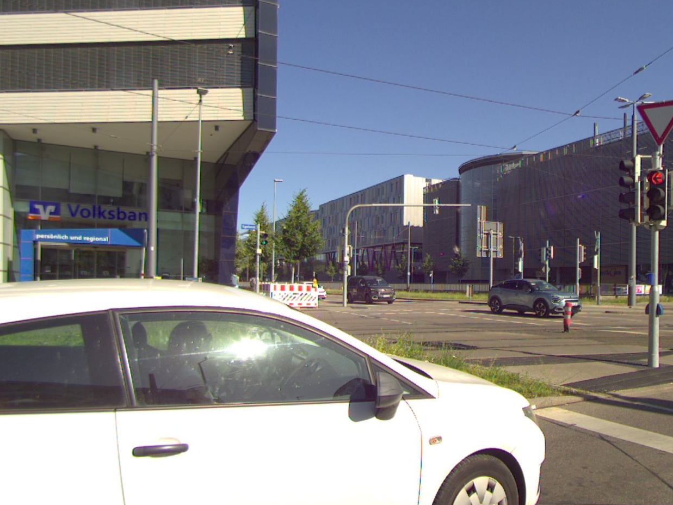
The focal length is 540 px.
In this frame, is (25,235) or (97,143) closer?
(25,235)

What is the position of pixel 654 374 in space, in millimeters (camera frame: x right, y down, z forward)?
(4716, 1740, 7415)

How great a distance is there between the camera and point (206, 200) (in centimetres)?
3913

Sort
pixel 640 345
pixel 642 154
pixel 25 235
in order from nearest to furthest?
pixel 642 154
pixel 640 345
pixel 25 235

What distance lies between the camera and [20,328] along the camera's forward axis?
2.03 metres

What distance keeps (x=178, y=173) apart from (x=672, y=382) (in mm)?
31676

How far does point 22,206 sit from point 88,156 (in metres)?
4.32

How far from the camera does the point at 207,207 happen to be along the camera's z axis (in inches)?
1365

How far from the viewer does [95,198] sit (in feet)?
107

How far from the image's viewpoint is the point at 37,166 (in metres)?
31.7

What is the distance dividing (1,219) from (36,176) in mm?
3301

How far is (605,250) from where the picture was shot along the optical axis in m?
74.2

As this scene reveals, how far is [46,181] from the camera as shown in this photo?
1255 inches

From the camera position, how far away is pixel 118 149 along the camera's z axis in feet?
110

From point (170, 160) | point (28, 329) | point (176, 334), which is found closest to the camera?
point (28, 329)

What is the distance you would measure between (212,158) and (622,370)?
1207 inches

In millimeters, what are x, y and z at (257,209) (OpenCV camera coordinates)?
(-6496, -3390, 46083)

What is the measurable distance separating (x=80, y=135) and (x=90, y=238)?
17.4 feet

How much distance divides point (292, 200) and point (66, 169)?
13.2 m

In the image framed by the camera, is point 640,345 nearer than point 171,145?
Yes

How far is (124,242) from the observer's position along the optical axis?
32.9m

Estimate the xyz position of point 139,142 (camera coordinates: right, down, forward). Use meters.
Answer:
(-10.82, -5.82, 31.57)
